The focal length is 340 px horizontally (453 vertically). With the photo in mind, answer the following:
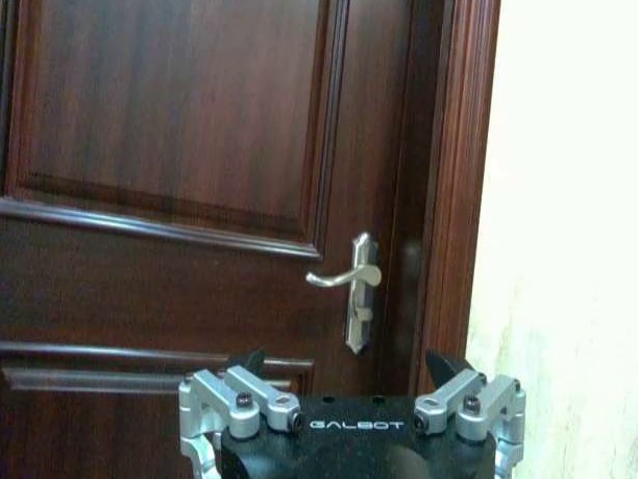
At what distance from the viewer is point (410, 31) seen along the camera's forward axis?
53.9 centimetres

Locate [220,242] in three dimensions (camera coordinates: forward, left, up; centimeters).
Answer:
(47.4, 13.7, -0.3)

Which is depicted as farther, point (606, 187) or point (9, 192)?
point (606, 187)

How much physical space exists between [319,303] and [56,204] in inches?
14.09

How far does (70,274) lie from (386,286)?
0.435 meters

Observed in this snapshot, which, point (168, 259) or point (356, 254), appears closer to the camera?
point (168, 259)

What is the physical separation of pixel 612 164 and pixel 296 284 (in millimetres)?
527

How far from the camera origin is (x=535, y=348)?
50.3 cm

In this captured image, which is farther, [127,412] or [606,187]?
[606,187]

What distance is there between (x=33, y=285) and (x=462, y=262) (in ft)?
1.825

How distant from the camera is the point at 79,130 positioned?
0.440 metres

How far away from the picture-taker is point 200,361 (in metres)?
0.468

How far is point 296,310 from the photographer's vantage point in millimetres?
500

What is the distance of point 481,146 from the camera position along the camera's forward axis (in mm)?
462

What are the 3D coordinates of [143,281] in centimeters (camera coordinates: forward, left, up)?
(45.4, 23.4, -4.2)

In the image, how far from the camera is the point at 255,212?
19.30 inches

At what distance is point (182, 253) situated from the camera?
1.519 feet

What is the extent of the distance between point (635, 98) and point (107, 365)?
0.851 meters

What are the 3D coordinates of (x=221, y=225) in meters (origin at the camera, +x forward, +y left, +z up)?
(0.479, 0.137, 0.014)

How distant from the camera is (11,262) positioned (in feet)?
1.387

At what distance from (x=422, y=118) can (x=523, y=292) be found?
0.821 feet
